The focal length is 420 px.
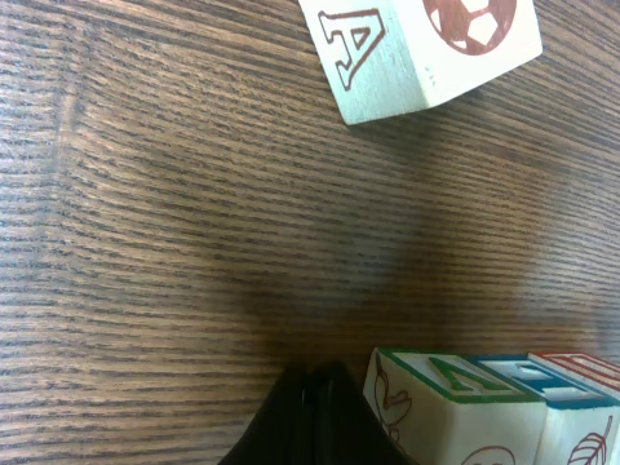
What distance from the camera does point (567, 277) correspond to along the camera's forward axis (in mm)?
136

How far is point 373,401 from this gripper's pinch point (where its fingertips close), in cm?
1.7

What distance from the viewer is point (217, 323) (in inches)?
3.54

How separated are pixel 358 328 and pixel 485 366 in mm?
37

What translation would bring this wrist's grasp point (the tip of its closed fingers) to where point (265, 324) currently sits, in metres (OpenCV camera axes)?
(-0.011, -0.013, -0.001)

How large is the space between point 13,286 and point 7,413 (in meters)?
0.024

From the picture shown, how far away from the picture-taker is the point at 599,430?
10.0 centimetres

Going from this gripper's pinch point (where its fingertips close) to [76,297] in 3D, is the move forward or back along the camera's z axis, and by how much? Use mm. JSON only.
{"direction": "back", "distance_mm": 17}

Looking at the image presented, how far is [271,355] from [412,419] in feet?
0.110

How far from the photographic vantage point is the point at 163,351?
0.086m

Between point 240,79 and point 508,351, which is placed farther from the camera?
point 508,351

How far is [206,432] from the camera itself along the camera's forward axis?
3.62 inches

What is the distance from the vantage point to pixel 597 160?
0.134m

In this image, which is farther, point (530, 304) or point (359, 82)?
point (530, 304)

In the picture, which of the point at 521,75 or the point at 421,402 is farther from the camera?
the point at 521,75

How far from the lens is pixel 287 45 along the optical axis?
0.288 feet

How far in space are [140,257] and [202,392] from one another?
0.032m

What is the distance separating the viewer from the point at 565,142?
0.127m

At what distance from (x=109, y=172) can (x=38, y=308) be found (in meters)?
0.028

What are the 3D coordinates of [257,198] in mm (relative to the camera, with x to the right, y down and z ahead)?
(-11, -7, 90)

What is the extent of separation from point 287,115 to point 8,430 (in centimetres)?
8.0

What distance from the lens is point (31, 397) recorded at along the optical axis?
77 mm

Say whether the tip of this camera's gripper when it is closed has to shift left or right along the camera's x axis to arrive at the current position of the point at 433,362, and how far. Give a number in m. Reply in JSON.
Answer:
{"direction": "right", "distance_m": 0.030}

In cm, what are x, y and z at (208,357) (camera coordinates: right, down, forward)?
(-2.2, 2.7, 9.0)

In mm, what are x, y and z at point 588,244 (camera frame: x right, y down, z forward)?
(94, 4, 138)
